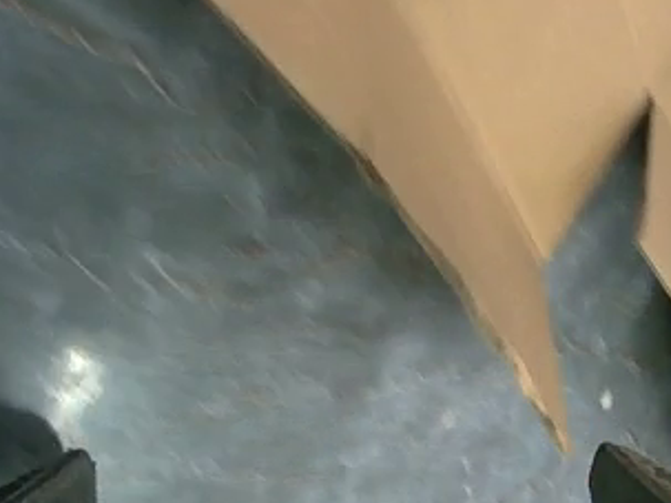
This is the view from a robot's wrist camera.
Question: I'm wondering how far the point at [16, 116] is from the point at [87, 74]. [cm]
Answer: 1.3 centimeters

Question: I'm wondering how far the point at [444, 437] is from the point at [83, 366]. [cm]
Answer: 11.8 centimeters

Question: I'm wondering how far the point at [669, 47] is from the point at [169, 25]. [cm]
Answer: 16.8 centimeters

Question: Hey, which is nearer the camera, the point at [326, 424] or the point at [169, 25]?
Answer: the point at [169, 25]

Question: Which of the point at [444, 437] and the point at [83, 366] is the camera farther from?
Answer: the point at [444, 437]

